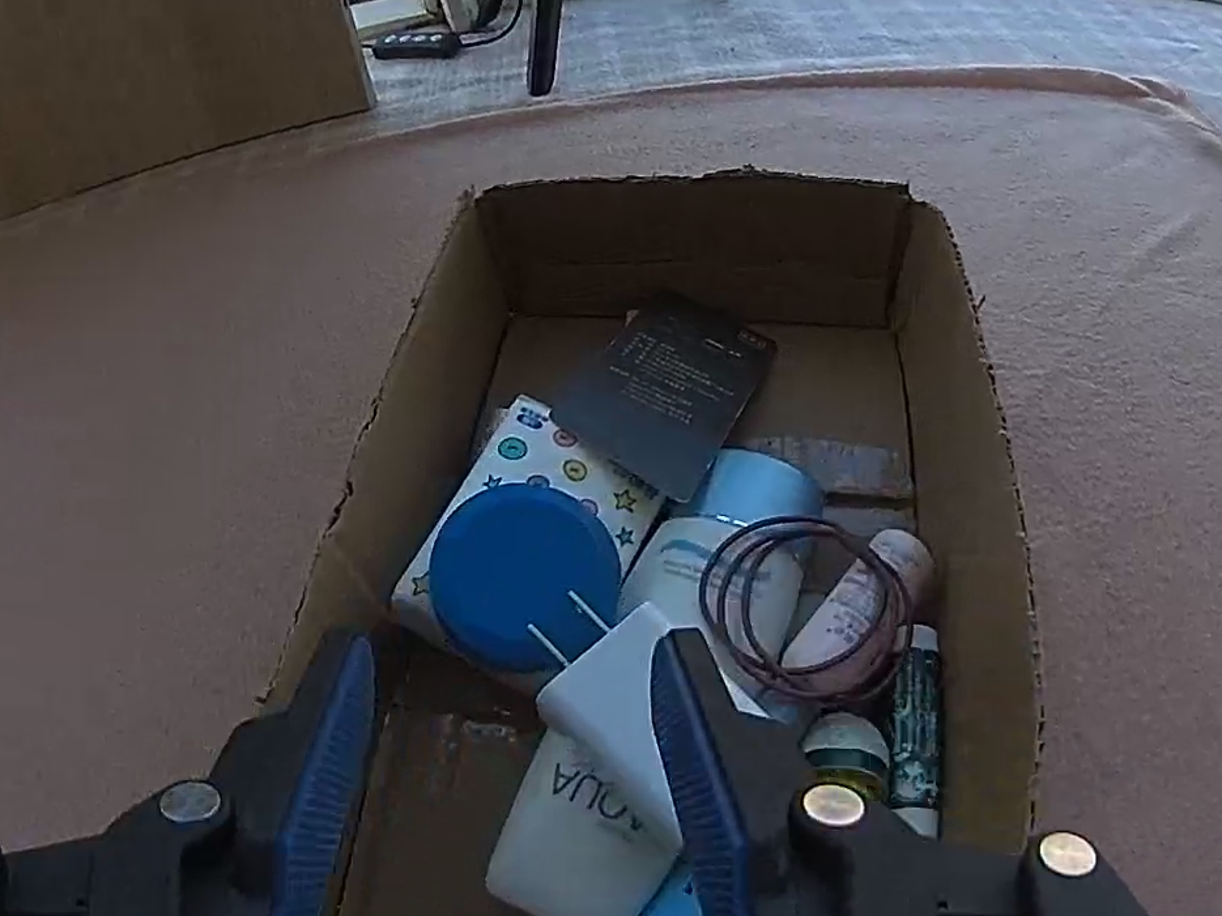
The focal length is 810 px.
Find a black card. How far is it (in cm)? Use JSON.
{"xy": [660, 400], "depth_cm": 25.4}
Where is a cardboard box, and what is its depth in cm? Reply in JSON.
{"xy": [848, 269], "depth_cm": 27.1}
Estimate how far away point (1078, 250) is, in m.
0.292
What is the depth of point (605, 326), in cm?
30.8
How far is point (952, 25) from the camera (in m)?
0.446
